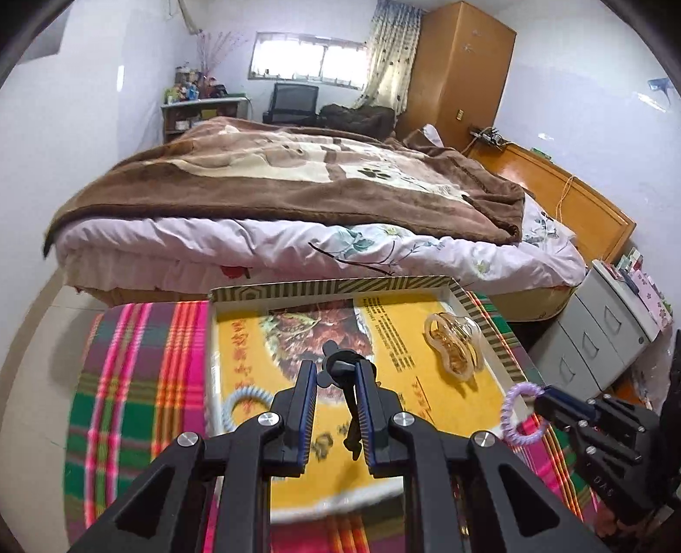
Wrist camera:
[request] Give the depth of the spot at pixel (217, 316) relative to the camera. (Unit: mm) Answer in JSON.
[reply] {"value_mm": 276}
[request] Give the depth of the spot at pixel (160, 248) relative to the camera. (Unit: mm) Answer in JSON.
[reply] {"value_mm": 465}
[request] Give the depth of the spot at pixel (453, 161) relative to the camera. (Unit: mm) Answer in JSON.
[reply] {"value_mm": 1449}
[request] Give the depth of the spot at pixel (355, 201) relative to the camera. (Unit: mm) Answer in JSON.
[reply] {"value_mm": 740}
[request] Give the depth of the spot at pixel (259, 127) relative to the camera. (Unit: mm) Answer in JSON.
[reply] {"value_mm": 1522}
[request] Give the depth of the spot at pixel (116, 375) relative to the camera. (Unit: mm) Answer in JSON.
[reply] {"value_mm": 187}
